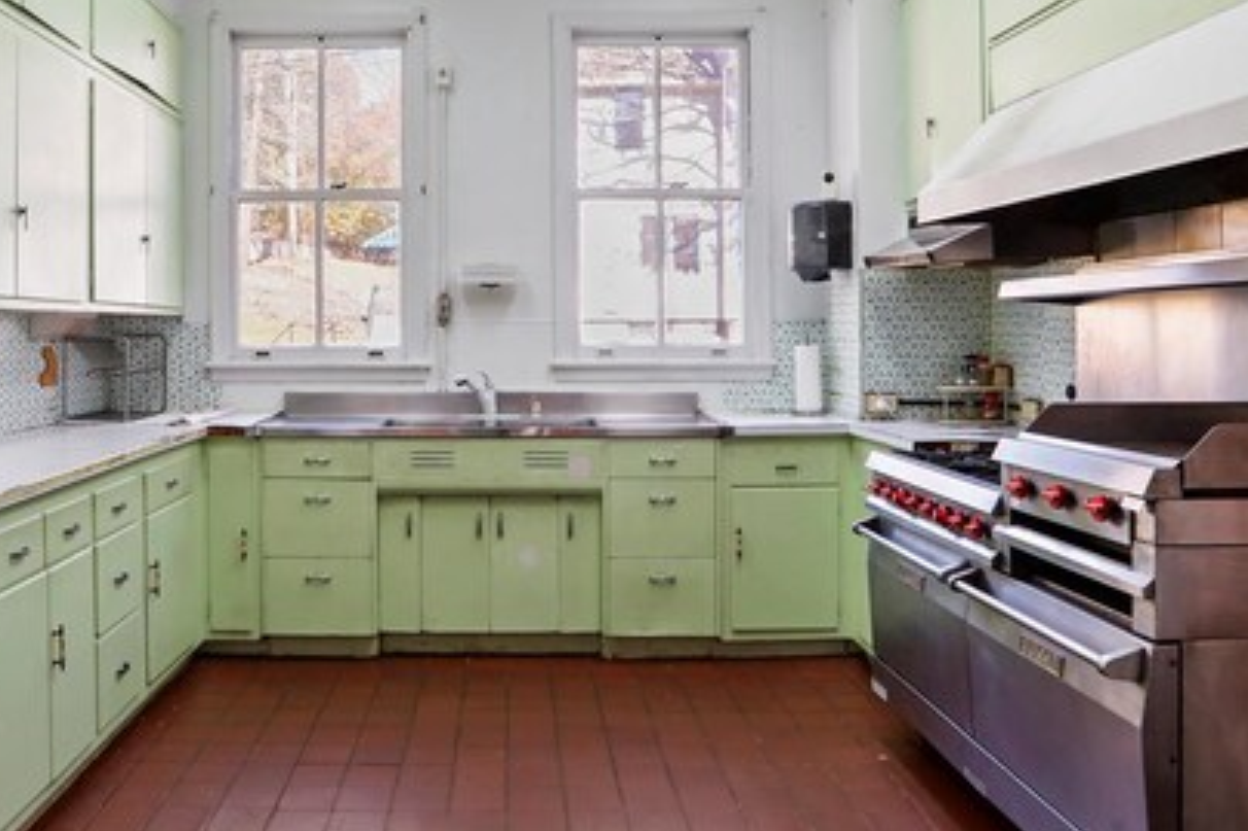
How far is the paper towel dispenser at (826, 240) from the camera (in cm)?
422.3
